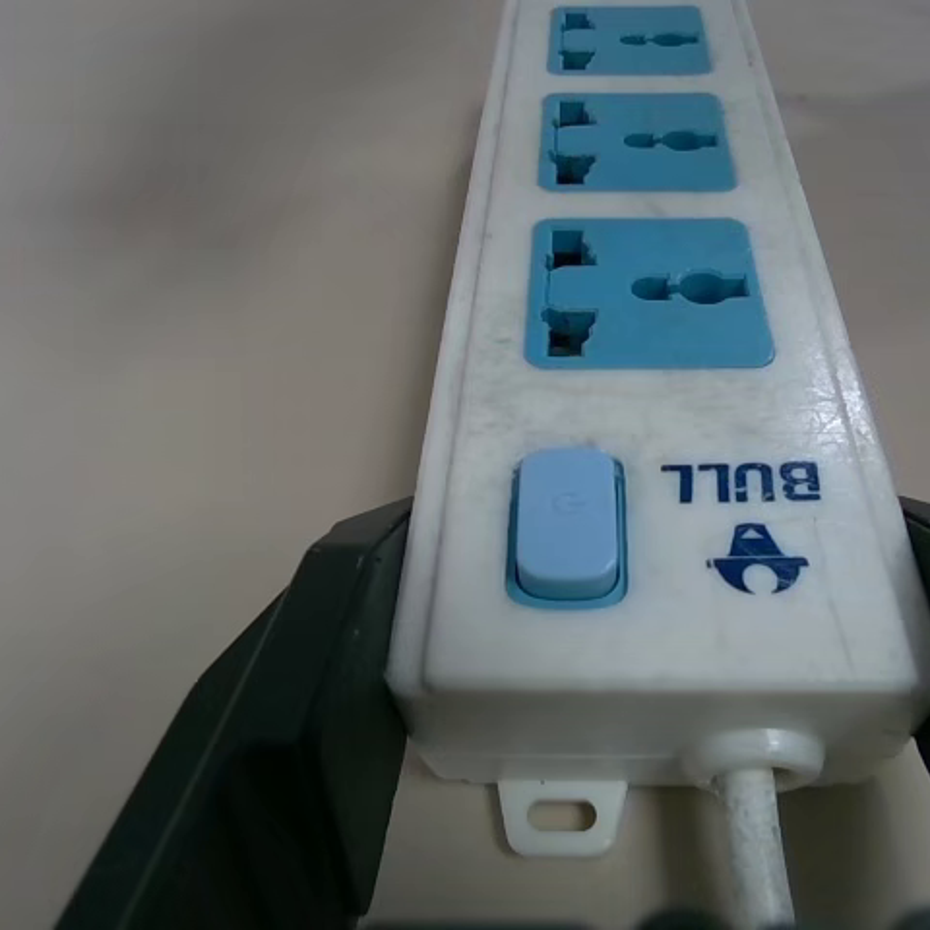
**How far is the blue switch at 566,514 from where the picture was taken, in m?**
approximately 0.081 m

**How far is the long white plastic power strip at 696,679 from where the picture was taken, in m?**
approximately 0.073 m

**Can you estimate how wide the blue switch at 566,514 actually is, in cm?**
approximately 1.1 cm

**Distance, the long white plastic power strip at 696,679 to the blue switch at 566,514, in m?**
approximately 0.021 m

